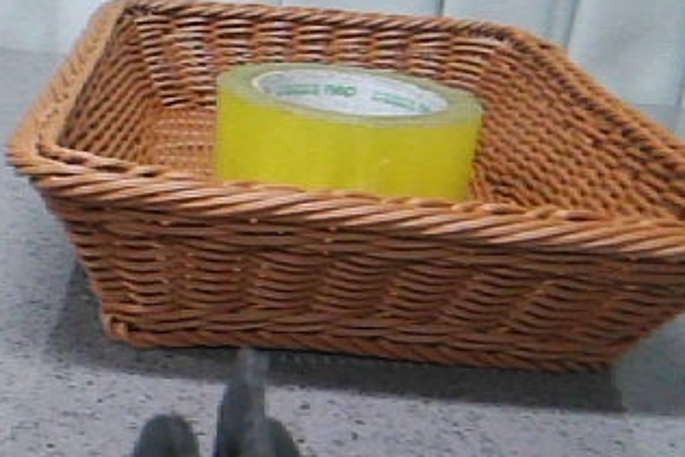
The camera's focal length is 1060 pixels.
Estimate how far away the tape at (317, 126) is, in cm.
42.3
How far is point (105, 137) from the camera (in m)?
0.451
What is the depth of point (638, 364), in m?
0.374
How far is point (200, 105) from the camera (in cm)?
60.7
